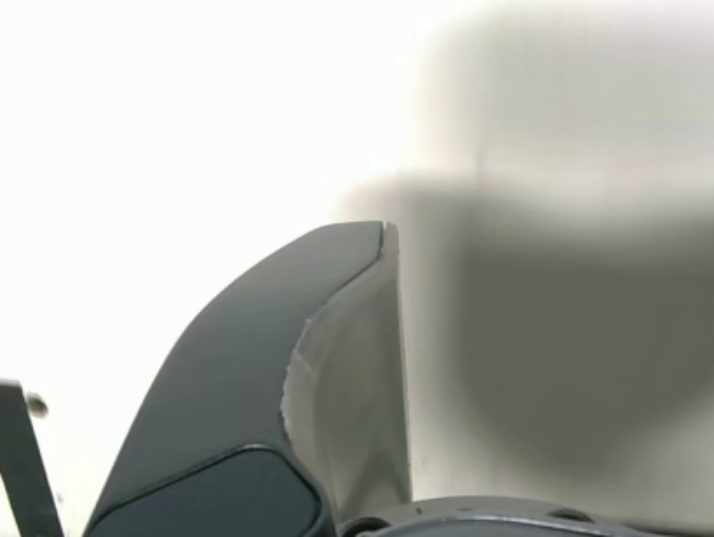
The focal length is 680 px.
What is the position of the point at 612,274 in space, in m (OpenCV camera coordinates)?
(0.078, 0.002, 0.203)

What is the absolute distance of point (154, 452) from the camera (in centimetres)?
7.6

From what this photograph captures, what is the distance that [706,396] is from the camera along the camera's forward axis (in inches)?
8.49

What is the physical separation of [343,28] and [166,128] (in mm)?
61

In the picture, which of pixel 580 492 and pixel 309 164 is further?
pixel 580 492

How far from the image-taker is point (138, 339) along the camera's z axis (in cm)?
23.8

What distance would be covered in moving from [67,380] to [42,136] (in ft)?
0.295

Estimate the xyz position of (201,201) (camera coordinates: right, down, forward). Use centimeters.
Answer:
(-4.8, -2.1, 21.3)

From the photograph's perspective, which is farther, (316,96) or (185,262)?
(185,262)

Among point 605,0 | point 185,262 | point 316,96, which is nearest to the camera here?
point 605,0

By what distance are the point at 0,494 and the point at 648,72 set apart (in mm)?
285

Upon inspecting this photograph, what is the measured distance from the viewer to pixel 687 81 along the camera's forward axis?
0.178 m

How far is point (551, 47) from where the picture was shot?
0.180m

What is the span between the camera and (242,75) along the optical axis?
0.640 ft

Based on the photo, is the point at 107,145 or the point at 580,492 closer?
the point at 107,145

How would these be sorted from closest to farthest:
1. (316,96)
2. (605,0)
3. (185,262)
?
1. (605,0)
2. (316,96)
3. (185,262)

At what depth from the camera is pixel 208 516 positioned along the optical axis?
0.068 metres

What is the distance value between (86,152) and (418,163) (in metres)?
0.101

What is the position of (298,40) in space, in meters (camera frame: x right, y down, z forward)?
(-0.016, -0.062, 0.189)

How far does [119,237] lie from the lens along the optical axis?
22.3 cm

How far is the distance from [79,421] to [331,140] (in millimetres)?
147

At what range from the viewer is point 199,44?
0.193 meters
